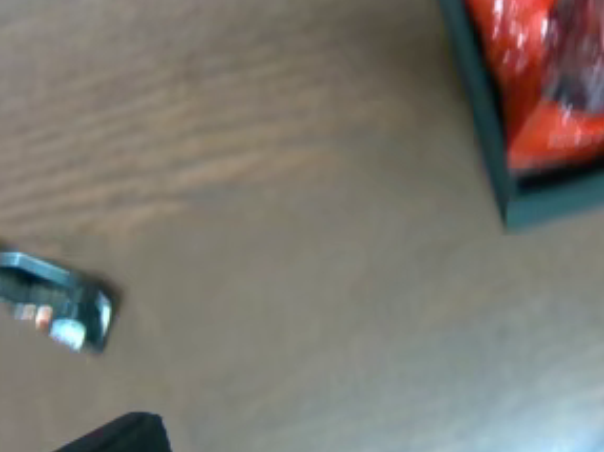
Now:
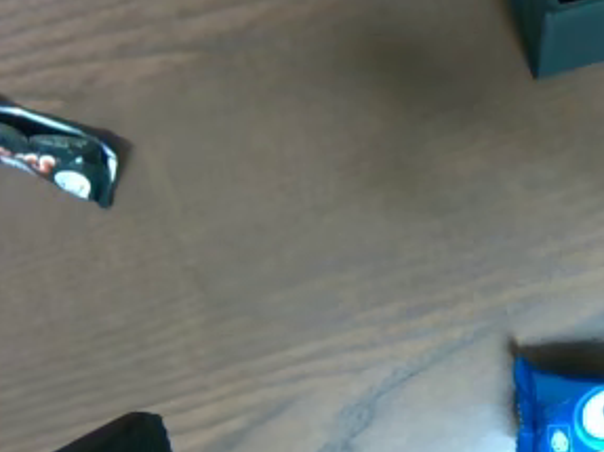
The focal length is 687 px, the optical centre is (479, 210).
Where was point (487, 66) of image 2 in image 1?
[460, 217]
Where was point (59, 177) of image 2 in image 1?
[56, 327]
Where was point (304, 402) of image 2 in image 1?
out of view
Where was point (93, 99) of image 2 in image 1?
[90, 245]
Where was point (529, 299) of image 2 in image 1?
[499, 444]
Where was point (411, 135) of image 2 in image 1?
[388, 284]
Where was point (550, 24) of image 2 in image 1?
[512, 206]
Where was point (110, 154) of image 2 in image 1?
[104, 301]
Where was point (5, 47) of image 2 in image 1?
[7, 194]
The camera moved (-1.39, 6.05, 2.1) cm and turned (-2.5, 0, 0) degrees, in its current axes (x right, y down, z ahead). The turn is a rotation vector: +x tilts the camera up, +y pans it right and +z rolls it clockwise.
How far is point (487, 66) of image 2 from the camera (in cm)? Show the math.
Match in image 1: (460, 217)
Lens distortion: small
Without the rotation = (460, 217) rotated by (2.5, 0, 0) degrees = (460, 187)
Shift in y = 187 − 66 = 121 px
Pixels from centre = 187 − 210 = -23 px
Depth = (focal length × move down − pixels from centre × move ahead) ÷ shift = (687 × 6.05 − (-23) × 2.1) ÷ 121 = (4156.35 − (-48.3)) ÷ 121 = 4204.65 ÷ 121 = 34.7 cm
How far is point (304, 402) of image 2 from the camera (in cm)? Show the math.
Match in image 1: out of view, so can't triangulate
Depth ≈ 32.4 cm
